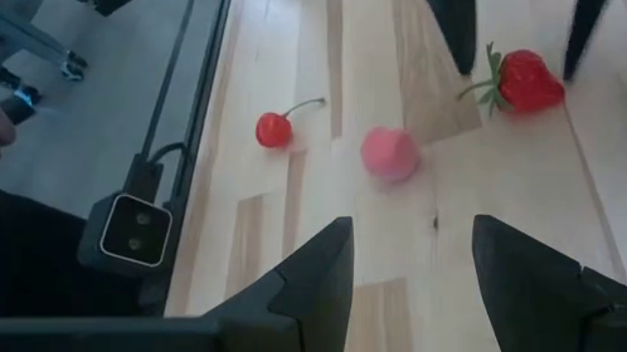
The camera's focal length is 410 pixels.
If a finger tracing straight across the picture must touch the cherry seen at (275, 127) before the small pink fruit seen at (389, 151), does it start from the left or right?
left
Suppose each object is pasted where the other one was. Is the small pink fruit seen at (389, 151) now to the right or left of the red strawberry seen at (526, 91)?
right
Suppose the image is rotated so its right edge becomes the top edge. Would the red strawberry seen at (526, 91) be below or above the cherry seen at (275, 127)?
above
